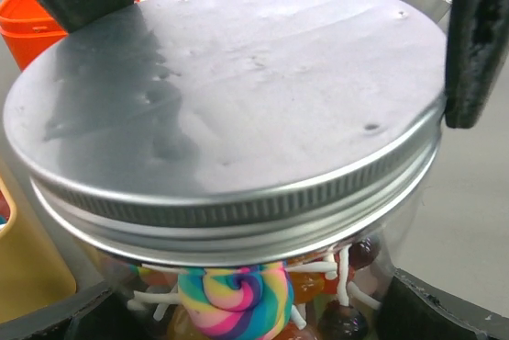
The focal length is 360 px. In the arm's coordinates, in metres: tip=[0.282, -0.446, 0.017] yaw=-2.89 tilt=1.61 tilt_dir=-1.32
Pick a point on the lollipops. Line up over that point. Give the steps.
Lollipops: at (236, 303)
Where the gripper would land: (262, 267)
Error right in the image ≈ -0.002 m
Error up in the image ≈ -0.051 m
Image right, in the arm's axes = (cos(yaw), sin(yaw)) = (cos(-2.89), sin(-2.89)) = (-0.969, -0.249)
Image up, in the arm's axes = (-sin(yaw), cos(yaw)) = (0.249, -0.969)
Move = error right · image right + error up · image up = -0.002 · (-0.969, -0.249) + (-0.051) · (0.249, -0.969) = (-0.011, 0.050) m
New position = tip + move = (0.282, -0.446) + (-0.011, 0.050) = (0.271, -0.396) m
Distance to move = √((-0.011)² + 0.050²) = 0.051 m
Already lined up (within 0.02 m)? 0.051 ≥ 0.02, so no
